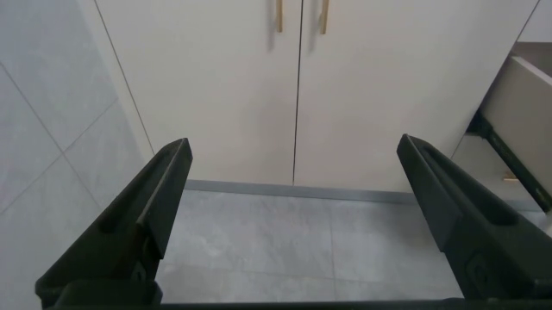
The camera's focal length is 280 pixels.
Prompt: Which one is farther, camera-wise: pixel [143, 15] or pixel [379, 263]? Reply in plain English.
Response: My answer is pixel [379, 263].

Prompt: what is distance of pixel [344, 256] to the camera
(in inches) Reply in plain English.
Response: Pixel [344, 256] sits about 32.2 inches away.

Prompt: Estimate, in the real 3D scene, the distance from pixel [342, 156] to pixel [134, 130]. (in inches) Reply in plain English.
Response: Close to 22.7 inches.

Prompt: If you stretched a string from pixel [178, 263] straight to pixel [344, 256], how long would it be, in inches? Reply in plain English.
Response: Approximately 19.1 inches.

Prompt: How far into the scene is pixel [145, 149], counting from the camera, in inches? Reply in plain English.
Response: It's about 31.5 inches away.

Prompt: Kindly provide the distance between pixel [145, 149] and pixel [379, 263]. (in inches) Reply in plain English.
Response: The distance is about 29.7 inches.

Prompt: Camera-to-pixel [342, 156] range, in inches? Reply in plain English.
Response: It's 30.8 inches away.

